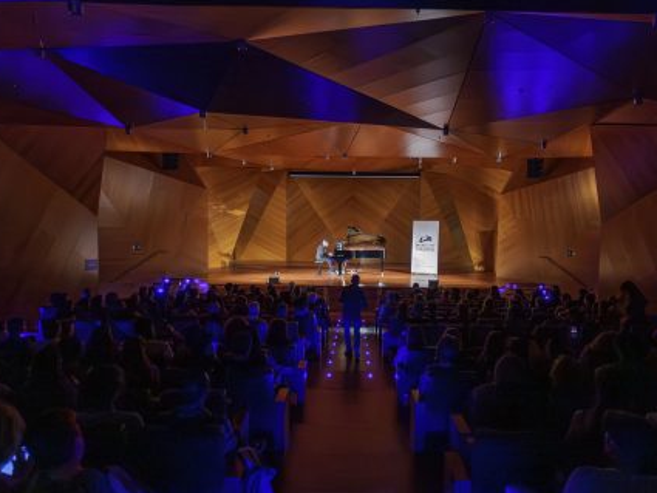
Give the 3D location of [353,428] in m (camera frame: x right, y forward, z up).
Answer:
(0.29, 7.02, -2.08)

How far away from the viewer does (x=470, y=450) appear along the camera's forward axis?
4.00 meters

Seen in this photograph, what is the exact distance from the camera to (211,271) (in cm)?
2645

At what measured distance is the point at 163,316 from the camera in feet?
34.6

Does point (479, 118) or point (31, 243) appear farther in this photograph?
point (31, 243)

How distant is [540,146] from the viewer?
14888 millimetres

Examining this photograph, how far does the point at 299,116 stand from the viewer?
38.4 ft

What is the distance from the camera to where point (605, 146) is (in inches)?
529

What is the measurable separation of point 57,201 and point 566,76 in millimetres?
11164

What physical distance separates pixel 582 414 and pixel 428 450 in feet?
8.20

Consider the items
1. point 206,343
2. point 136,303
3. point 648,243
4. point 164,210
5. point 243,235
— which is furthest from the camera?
point 243,235

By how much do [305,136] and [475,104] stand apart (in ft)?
19.8

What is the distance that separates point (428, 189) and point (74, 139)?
17.0m

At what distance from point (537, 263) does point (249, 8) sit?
1653 centimetres

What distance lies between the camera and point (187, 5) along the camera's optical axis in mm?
6096

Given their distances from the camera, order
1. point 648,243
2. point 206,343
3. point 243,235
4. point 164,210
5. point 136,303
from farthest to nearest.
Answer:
point 243,235 → point 164,210 → point 648,243 → point 136,303 → point 206,343

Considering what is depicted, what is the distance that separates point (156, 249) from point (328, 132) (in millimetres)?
8539

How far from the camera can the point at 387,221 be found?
2932cm

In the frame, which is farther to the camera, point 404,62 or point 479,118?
point 479,118

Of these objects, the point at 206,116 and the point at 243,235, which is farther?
the point at 243,235

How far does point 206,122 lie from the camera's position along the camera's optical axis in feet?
42.7

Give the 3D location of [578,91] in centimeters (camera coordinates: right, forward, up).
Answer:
(377, 907, 232)

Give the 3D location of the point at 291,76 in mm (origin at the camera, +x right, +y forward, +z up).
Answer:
(-542, 9176, 2526)
